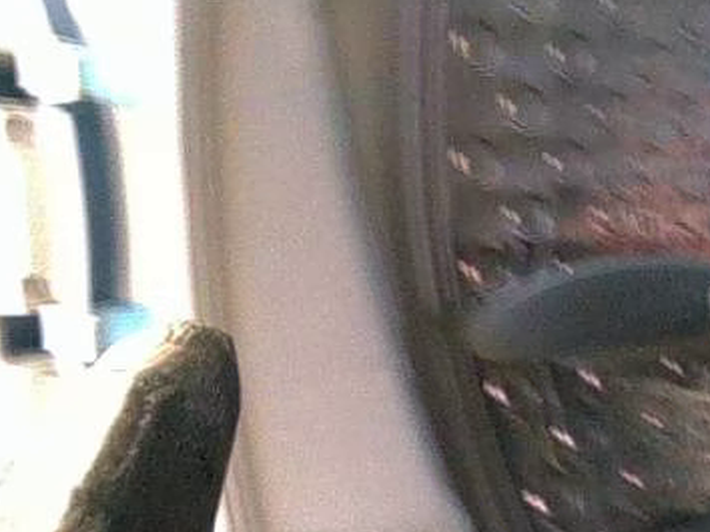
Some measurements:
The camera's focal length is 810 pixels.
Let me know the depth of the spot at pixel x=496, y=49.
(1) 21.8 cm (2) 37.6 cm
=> (2) 37.6 cm
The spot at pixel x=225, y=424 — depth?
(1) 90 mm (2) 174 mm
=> (1) 90 mm
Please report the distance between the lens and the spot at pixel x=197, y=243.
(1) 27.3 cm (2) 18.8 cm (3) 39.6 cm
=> (1) 27.3 cm
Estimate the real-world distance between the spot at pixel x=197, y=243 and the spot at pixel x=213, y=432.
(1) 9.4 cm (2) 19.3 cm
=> (2) 19.3 cm
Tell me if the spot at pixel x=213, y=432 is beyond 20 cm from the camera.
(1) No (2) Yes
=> (1) No
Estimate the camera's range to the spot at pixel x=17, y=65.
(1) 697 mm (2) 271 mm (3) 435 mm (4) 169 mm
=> (2) 271 mm
